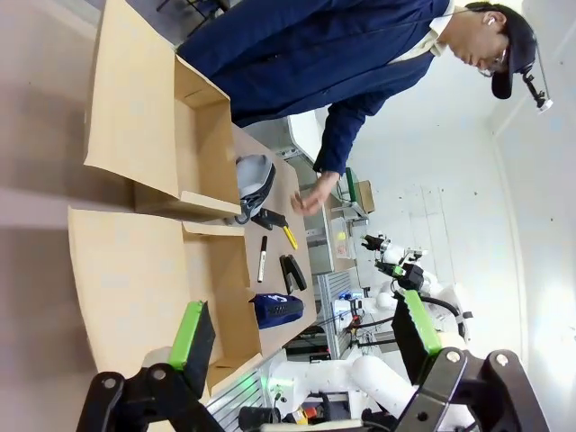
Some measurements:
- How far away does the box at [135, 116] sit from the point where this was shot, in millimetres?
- 327 millimetres
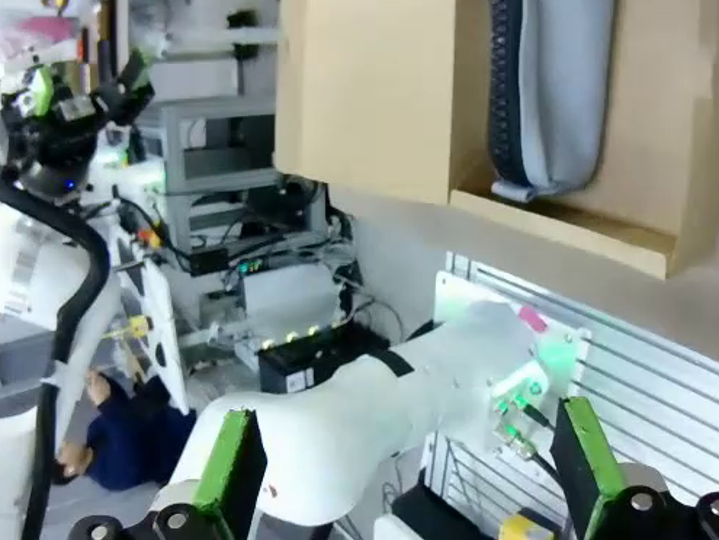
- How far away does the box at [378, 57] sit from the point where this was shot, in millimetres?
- 401 millimetres
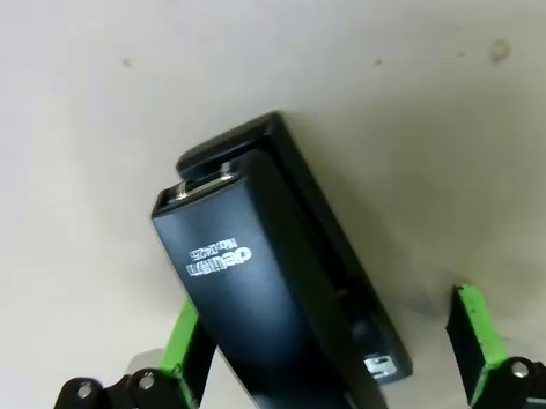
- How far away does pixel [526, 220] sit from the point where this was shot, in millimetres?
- 115 millimetres
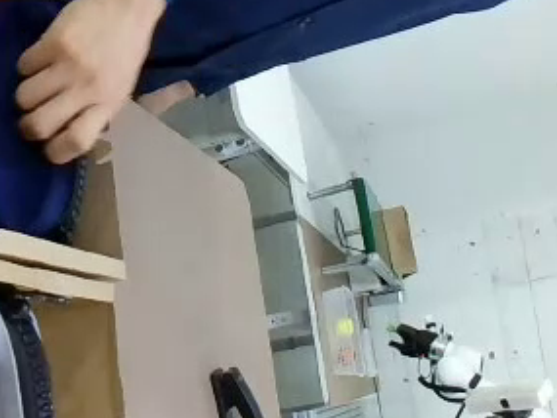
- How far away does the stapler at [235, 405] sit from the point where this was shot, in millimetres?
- 954 millimetres
